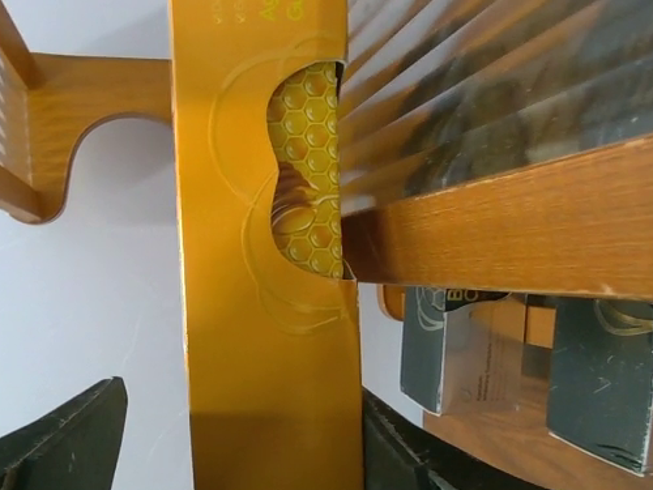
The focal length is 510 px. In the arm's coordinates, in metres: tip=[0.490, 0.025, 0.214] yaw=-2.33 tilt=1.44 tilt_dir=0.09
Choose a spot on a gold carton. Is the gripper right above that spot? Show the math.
Gold carton: at (238, 248)
Spot straight below the gripper: (589, 370)
Offset right in the image ≈ 0.036 m (measured in the arm's xy plane; from this camera angle, the point appears left of the landing spot)
Offset up in the image ≈ 0.041 m
Image right, in the arm's axes = (cos(yaw), sin(yaw)) = (cos(-2.33), sin(-2.33)) = (-0.688, -0.725)
Image up, in the arm's axes = (-sin(yaw), cos(yaw)) = (0.725, -0.688)
Move = offset right · image right + offset up · image up = 0.036 · (-0.688, -0.725) + 0.041 · (0.725, -0.688) = (0.005, -0.054) m
New position = tip + move = (0.490, 0.025) + (0.005, -0.054) = (0.495, -0.029) m
Length of the move = √(0.005² + (-0.054)²) = 0.054 m
Lined up (within 0.02 m)? 0.054 ≥ 0.02, so no
